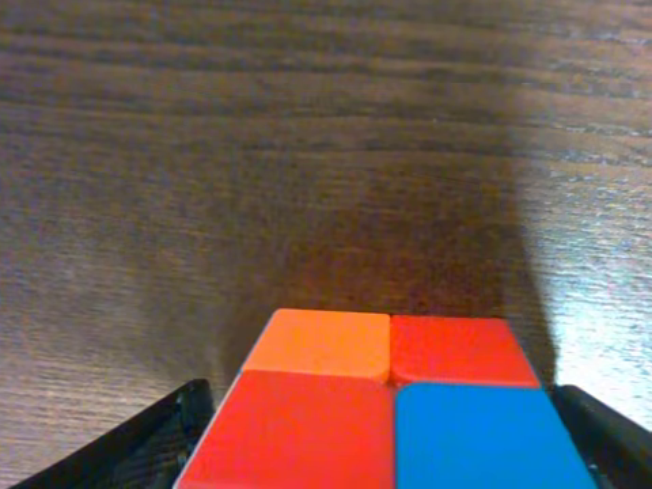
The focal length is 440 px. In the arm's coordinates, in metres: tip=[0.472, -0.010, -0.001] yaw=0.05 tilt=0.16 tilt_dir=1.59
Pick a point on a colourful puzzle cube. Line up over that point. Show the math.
Colourful puzzle cube: at (390, 406)
Spot straight below the gripper: (385, 389)
Gap right in the image ~ 0.000 m
Gap up in the image ~ 0.020 m (measured parallel to the ground, though from here the point appears below the landing spot)
Image right, in the arm's axes = (cos(yaw), sin(yaw)) = (cos(0.05), sin(0.05)) = (0.999, 0.050)
Image up, in the arm's axes = (-sin(yaw), cos(yaw)) = (-0.050, 0.999)
Move = gap right * image right + gap up * image up = 0.000 * (0.999, 0.050) + 0.020 * (-0.050, 0.999) = (-0.001, 0.020) m
Goal = tip + move = (0.472, -0.010) + (-0.001, 0.020) = (0.471, 0.010) m
Length of the move = sqrt((-0.001)**2 + 0.020**2) = 0.02002 m
Lined up before the move (within 0.02 m)? 0.02002 >= 0.02, so no
